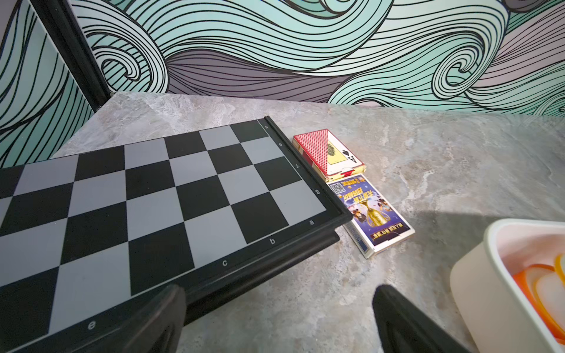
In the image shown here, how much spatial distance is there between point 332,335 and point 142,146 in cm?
25.8

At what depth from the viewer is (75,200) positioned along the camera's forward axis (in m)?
0.172

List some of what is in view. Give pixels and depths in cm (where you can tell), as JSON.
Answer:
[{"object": "black-and-grey chessboard", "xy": [153, 198], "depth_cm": 17.9}, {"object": "box wall", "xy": [477, 274], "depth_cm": 16.2}, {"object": "tape", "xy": [547, 293]}]

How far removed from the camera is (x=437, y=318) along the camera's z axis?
6.75 inches

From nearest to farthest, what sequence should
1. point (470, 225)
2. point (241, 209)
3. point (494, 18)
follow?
1. point (241, 209)
2. point (470, 225)
3. point (494, 18)

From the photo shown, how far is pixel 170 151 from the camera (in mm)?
223

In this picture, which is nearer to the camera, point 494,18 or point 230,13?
point 230,13

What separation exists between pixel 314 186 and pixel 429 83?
0.428 meters

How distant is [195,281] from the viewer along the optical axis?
13.7 centimetres

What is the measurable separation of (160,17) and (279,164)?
32.4 cm

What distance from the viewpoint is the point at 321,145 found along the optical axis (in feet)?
0.960

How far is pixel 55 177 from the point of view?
0.617 ft

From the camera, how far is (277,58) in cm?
37.9

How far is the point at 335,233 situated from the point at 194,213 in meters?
0.141

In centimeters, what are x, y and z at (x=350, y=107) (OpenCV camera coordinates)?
(15.8, -14.8, 43.5)

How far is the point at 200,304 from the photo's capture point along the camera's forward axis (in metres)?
0.156

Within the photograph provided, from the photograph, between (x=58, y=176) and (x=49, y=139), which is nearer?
(x=58, y=176)

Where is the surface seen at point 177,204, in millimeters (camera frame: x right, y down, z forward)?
(-91, 21, 177)
